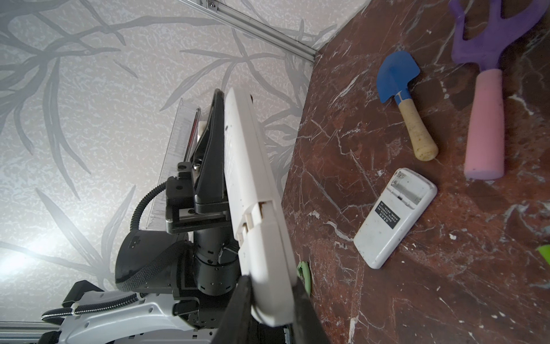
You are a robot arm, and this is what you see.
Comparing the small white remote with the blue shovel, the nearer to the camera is the small white remote.
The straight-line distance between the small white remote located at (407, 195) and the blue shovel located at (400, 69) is 19.4 cm.
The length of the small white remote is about 13.3 cm.
